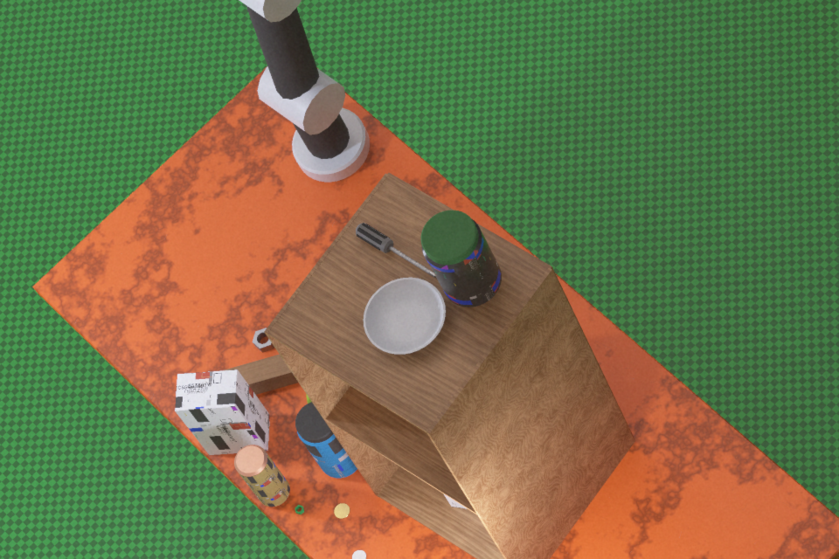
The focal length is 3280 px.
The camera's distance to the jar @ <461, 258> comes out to 14 feet.
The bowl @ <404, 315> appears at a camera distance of 15 feet.
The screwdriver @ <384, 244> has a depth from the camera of 15 feet.
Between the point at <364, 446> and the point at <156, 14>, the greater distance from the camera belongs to the point at <156, 14>.
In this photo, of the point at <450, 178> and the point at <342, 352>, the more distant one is the point at <450, 178>.
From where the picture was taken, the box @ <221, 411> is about 17 feet away.
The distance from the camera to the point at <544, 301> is 15 feet.
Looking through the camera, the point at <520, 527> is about 16 feet away.
